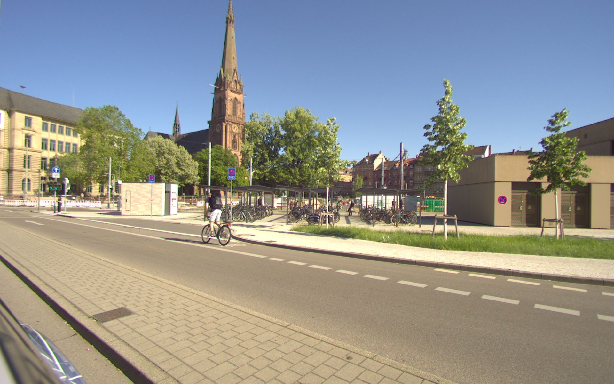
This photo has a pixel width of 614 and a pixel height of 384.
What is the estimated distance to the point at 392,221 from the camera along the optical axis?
23611 mm

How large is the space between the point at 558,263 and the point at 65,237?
1590 cm

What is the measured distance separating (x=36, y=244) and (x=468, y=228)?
69.5 feet

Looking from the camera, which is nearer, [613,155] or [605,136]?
[613,155]

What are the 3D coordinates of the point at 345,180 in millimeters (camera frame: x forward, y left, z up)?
(16833, -2300, 553)

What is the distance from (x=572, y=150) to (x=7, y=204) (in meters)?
74.0

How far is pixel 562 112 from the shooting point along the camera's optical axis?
1387cm

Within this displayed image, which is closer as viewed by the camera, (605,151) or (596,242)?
(596,242)

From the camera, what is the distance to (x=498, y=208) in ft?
67.4

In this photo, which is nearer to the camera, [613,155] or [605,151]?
[613,155]

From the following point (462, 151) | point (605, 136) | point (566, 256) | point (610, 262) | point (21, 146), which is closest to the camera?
point (610, 262)

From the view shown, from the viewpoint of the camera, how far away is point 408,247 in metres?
10.5

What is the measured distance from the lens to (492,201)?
68.4 feet

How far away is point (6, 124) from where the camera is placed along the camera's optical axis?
2652 inches

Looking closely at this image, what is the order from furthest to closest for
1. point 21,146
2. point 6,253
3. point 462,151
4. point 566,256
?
point 21,146 > point 462,151 > point 566,256 > point 6,253

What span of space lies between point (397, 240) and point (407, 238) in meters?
0.40

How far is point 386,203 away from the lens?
171ft

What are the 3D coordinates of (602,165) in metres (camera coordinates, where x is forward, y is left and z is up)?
(20.04, -18.83, 1.56)

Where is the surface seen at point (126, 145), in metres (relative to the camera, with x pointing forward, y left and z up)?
(66.62, 36.72, 9.19)

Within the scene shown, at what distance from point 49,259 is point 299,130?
193ft

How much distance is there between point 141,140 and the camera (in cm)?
6959

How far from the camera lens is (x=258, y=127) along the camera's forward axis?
6747 centimetres

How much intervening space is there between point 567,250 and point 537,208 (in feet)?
39.6
